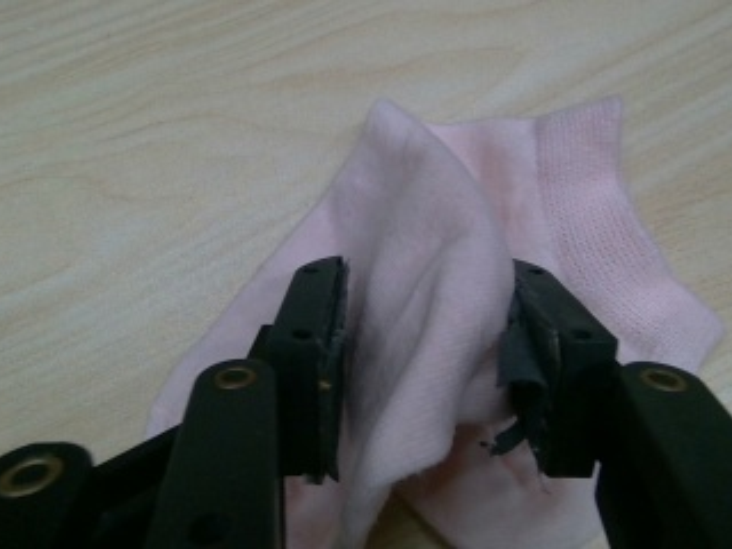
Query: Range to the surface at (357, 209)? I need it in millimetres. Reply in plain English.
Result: Around 103 mm.
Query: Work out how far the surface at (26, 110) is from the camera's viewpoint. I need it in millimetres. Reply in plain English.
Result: Maybe 137 mm.
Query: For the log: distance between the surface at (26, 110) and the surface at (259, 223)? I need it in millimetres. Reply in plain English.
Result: It comes to 75 mm.
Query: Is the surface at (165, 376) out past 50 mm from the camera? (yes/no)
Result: Yes
